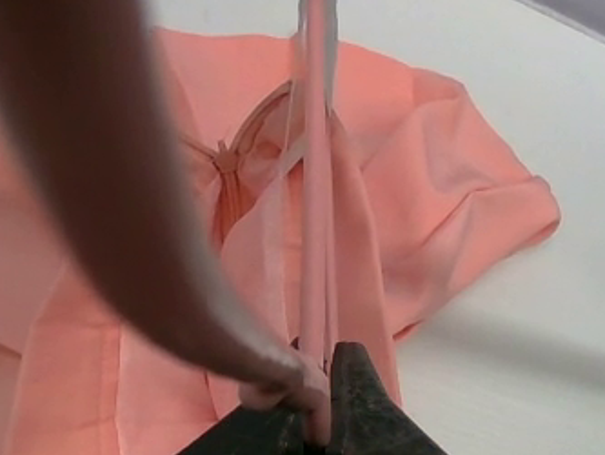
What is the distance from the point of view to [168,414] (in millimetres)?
328

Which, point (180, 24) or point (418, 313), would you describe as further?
point (180, 24)

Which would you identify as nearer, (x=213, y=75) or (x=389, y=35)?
(x=213, y=75)

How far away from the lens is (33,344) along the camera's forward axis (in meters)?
0.33

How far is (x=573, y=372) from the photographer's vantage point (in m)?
0.43

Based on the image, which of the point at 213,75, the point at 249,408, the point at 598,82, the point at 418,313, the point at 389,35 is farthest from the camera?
the point at 598,82

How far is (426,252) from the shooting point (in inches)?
14.98

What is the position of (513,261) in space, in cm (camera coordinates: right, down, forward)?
(13.7, 2.2, 45.3)

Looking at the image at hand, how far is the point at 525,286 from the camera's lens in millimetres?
447

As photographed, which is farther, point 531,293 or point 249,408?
point 531,293

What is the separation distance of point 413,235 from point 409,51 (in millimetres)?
170

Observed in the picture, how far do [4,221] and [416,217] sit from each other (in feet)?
0.69

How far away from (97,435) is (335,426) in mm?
255

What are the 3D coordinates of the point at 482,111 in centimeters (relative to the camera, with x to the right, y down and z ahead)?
(12.6, -8.0, 49.5)

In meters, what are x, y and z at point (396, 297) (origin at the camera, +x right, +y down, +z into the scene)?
(0.051, 0.038, 0.378)

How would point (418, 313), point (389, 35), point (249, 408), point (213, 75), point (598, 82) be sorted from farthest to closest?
point (598, 82)
point (389, 35)
point (213, 75)
point (418, 313)
point (249, 408)

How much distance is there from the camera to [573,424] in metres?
0.42

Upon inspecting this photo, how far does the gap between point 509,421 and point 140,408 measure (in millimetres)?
214

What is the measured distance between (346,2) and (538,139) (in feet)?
0.54

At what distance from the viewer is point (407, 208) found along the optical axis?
38.9 cm

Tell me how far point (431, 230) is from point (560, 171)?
0.16 m

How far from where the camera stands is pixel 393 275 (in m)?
0.38

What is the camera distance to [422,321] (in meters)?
0.42
